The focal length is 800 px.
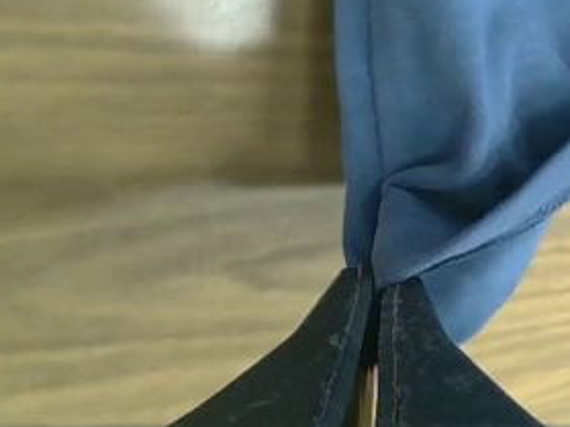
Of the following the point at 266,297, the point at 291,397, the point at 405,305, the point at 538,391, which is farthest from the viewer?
the point at 538,391

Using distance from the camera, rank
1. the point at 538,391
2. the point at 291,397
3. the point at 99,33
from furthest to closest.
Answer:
1. the point at 538,391
2. the point at 99,33
3. the point at 291,397

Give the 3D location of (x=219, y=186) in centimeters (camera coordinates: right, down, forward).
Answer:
(-1.3, -0.6, 17.3)

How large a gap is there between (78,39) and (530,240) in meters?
0.116

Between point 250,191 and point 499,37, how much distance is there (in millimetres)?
66

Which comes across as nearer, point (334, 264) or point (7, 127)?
point (7, 127)

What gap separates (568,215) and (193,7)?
12.5 cm

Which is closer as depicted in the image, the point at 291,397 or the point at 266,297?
the point at 291,397

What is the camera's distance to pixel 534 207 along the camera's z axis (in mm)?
187

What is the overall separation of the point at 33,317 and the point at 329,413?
0.107m

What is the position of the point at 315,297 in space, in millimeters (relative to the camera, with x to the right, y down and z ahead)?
(8, 21, 199)

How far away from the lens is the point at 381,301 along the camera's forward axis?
0.123 meters

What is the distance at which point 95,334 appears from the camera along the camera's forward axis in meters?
0.181

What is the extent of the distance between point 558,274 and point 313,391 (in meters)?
0.164

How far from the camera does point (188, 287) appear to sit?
184mm

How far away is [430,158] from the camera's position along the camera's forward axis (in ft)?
0.564

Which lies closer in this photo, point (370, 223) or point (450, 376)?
point (450, 376)

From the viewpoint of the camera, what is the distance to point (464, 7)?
0.533 ft

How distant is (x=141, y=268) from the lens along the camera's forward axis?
176mm

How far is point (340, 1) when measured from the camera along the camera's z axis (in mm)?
156

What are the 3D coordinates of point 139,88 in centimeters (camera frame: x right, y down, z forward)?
(-2.7, -2.4, 15.6)

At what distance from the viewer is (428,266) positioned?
0.529ft

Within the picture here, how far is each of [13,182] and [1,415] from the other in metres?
0.056
